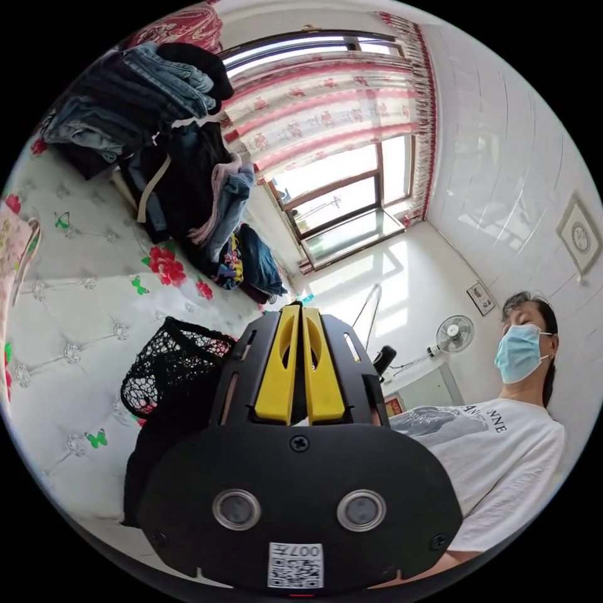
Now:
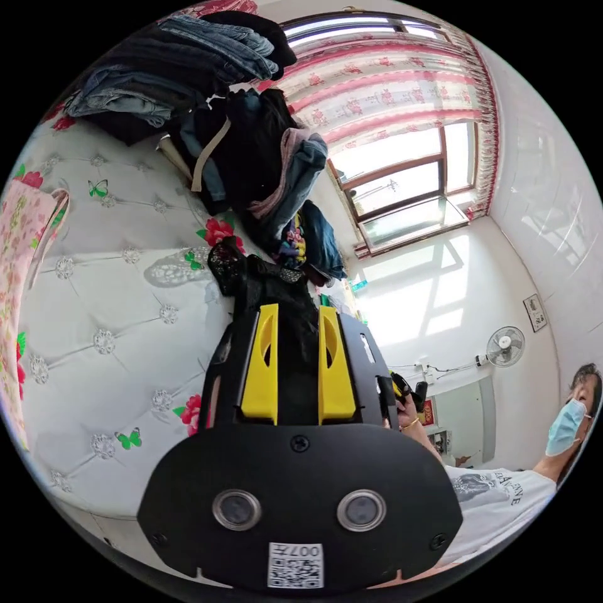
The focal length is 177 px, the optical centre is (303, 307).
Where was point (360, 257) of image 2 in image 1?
[305, 273]
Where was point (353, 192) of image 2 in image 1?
[295, 212]
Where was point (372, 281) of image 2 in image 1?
[318, 294]
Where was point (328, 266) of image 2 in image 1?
[265, 284]
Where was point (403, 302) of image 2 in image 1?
[350, 310]
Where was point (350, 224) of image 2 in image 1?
[292, 242]
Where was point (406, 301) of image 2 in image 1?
[352, 309]
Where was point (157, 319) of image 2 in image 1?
[112, 336]
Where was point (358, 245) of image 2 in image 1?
[302, 262]
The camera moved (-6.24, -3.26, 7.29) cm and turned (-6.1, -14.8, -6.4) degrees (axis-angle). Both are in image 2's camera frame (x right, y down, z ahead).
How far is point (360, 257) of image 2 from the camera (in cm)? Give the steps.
In image 1: (305, 273)
Lens distortion: small
Without the rotation = (305, 273) rotated by (6.1, 14.8, 6.4) degrees = (358, 254)
Shift in y = 254 − 257 = -3 px, too small to triangulate
Depth ≈ 284.3 cm
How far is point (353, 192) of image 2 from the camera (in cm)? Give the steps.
In image 1: (295, 212)
Lens distortion: too large to triangulate
Depth ≈ 222.3 cm
